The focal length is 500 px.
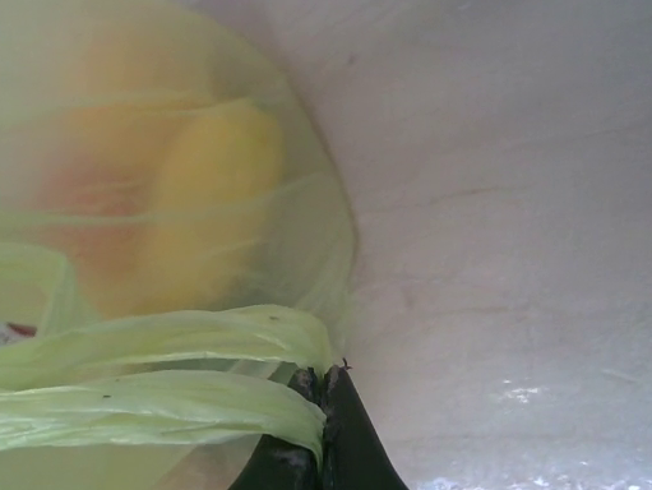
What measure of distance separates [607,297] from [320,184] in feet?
0.396

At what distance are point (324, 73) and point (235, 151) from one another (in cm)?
5.4

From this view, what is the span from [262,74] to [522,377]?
0.573ft

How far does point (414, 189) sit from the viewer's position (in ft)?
0.667

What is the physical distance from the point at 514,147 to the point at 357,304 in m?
0.093

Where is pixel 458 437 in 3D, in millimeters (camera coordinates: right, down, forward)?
(52, 76, 202)

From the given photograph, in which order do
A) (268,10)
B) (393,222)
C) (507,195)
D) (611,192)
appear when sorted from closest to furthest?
(611,192) → (507,195) → (393,222) → (268,10)

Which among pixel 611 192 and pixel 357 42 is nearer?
pixel 611 192

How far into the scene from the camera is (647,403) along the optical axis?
0.528ft

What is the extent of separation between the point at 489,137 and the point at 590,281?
6.0 cm

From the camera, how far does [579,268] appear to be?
169 mm

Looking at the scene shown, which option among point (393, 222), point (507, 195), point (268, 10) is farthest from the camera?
point (268, 10)

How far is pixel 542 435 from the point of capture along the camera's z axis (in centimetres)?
18.2

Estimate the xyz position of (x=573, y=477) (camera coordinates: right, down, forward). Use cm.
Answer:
(8.5, 8.0, 17.7)

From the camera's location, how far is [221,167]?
0.735 feet

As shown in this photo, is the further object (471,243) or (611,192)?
(471,243)

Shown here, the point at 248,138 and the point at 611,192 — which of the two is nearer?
the point at 611,192

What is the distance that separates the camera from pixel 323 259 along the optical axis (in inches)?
8.74

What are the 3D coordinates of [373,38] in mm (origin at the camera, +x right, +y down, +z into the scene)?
(20, -87, 208)

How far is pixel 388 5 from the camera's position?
0.202 metres

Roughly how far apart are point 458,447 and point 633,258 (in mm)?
98

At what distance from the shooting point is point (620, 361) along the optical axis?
164 mm

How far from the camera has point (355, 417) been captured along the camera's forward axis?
7.3 cm
